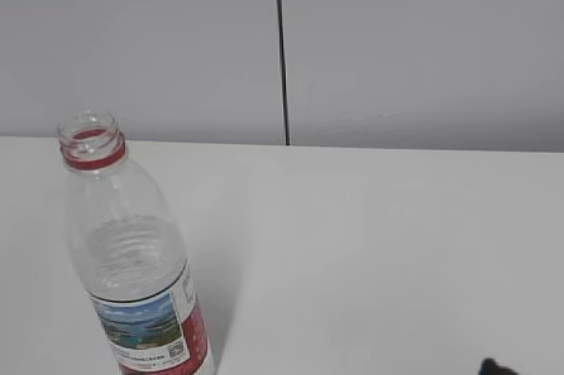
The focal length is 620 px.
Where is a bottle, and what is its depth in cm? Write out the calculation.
Position in the image: (137, 267)
Opposite edges: (82, 282), (181, 237)
Apparent size = √((181 - 82)² + (282 - 237)²) = 109 px
Real size ≈ 6.1 cm
Distance from the camera = focal length × real size / apparent size = 620 × 6.1 / 109 = 34.7 cm
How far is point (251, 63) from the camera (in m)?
0.631
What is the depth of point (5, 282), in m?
0.541
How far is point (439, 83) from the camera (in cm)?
64.8
